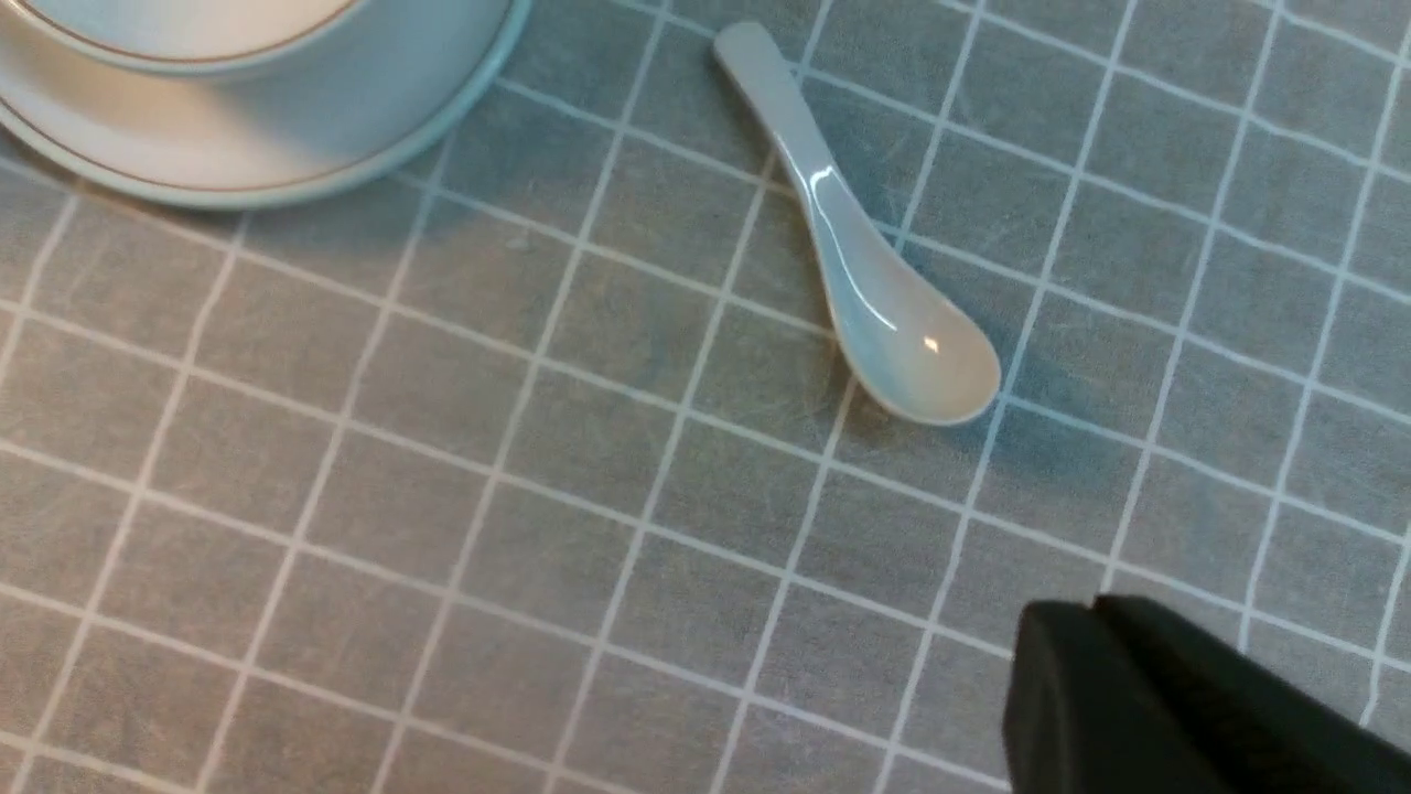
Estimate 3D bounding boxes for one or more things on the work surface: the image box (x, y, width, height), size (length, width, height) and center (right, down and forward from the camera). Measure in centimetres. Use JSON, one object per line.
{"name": "white ceramic spoon", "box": [714, 22, 286, 404], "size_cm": [14.4, 3.8, 2.9], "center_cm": [4.0, -5.5, 31.2]}

